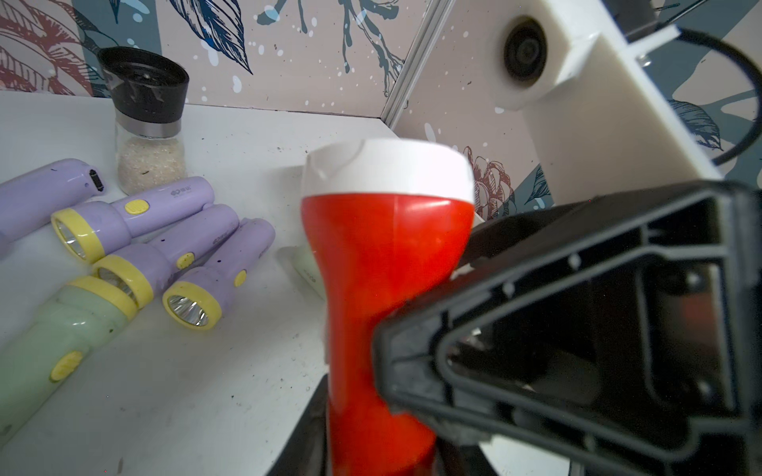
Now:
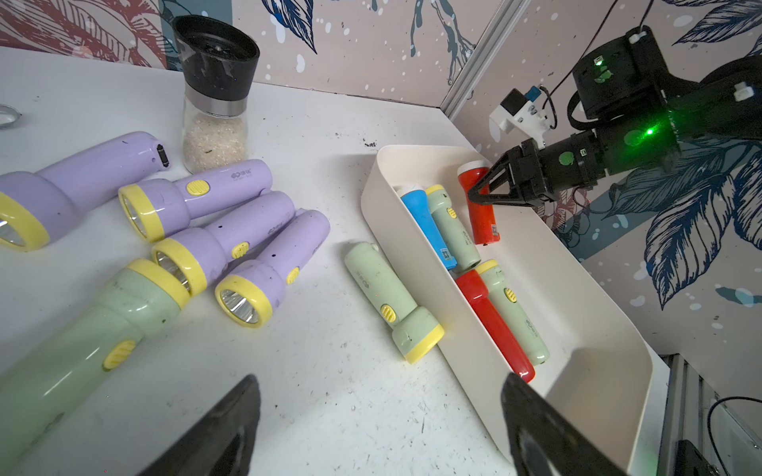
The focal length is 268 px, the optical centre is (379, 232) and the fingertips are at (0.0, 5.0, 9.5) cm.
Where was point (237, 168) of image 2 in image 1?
[177, 186]
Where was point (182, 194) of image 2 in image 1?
[120, 214]
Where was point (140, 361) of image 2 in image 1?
[90, 371]
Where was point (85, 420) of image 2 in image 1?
[37, 432]
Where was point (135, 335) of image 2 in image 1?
[82, 346]
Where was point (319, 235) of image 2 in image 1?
[264, 240]
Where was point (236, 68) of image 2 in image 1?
[167, 93]
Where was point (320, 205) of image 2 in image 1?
[265, 214]
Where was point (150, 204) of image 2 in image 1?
[88, 226]
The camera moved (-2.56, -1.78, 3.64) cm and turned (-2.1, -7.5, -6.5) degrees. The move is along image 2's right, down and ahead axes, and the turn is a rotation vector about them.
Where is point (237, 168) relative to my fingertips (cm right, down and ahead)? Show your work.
Same point in image 1: (177, 186)
Lens distortion: small
Without the rotation = (177, 186) rotated by (2.1, 7.5, 6.5) degrees = (232, 161)
Parallax in y = 161 - 168 = -7 px, too small to triangulate
Depth ~ 26.2 cm
Right of the camera ~ -13.8 cm
Down from the camera ~ -5.9 cm
Offset = (right, down, depth) - fingertips = (-13.8, -5.9, 26.2) - (0.0, 5.0, 9.5) = (-13.8, -10.9, 16.7) cm
Would closing now pinch that exact spot? no
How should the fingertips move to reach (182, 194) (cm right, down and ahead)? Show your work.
Same point in image 1: (120, 214)
Lens distortion: small, but non-square pixels can throw off triangulation
Depth ~ 22.4 cm
Right of the camera ~ -16.5 cm
Down from the camera ~ -3.0 cm
Offset = (right, down, depth) - fingertips = (-16.5, -3.0, 22.4) - (0.0, 5.0, 9.5) = (-16.5, -8.0, 12.9) cm
Would closing now pinch that exact spot? no
